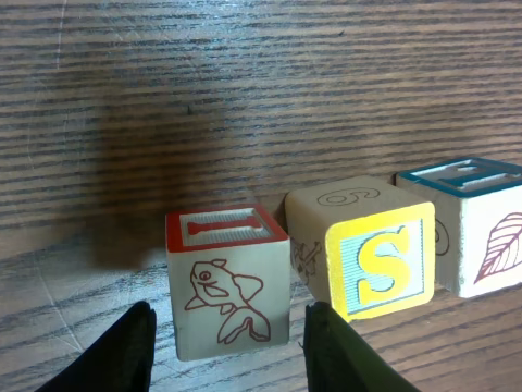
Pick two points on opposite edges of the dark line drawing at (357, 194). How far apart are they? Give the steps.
Physical size ≈ 1.8 cm
Opposite edges: (318, 201), (379, 191)
Size in pixels = √((379 - 318)² + (201 - 191)²) = 62 px
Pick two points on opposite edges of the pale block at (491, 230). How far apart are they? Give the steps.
Physical size ≈ 4.1 cm
Opposite edges: (473, 158), (505, 286)
Size in pixels = √((505 - 473)² + (286 - 158)²) = 132 px
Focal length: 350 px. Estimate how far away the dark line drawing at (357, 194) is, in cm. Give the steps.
Distance from the camera = focal length × physical size / size in pixels = 350 × 1.8 / 62 = 10.2 cm
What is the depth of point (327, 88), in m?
0.106
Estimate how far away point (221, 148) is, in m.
0.105
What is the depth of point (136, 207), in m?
0.106
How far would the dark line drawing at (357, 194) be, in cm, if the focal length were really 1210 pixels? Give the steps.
Distance from the camera = focal length × physical size / size in pixels = 1210 × 1.8 / 62 = 35.1 cm
